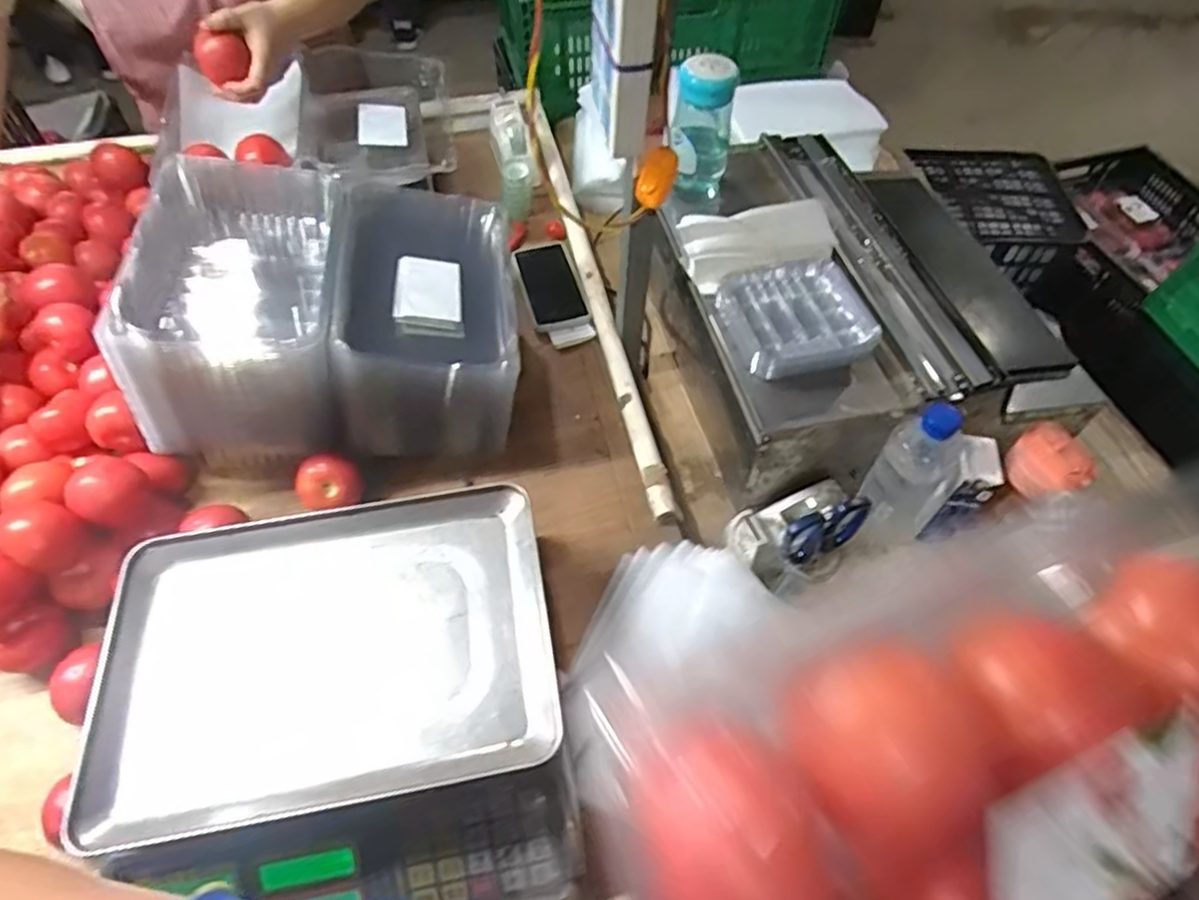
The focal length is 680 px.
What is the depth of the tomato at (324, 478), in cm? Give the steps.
Edges: (294, 482), (363, 482)
Physical size: about 7.5 cm
Size in the image = 363 - 294 = 69 px
Depth = focal length * physical size / size in the image = 680 * 7.5 / 69 = 73.9 cm
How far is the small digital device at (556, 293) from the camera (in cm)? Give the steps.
Edges: (537, 245), (564, 326)
Physical size: about 11.8 cm
Size in the image = sqrt((564 - 537)^2 + (326 - 245)^2) = 85 px
Depth = focal length * physical size / size in the image = 680 * 11.8 / 85 = 94.4 cm
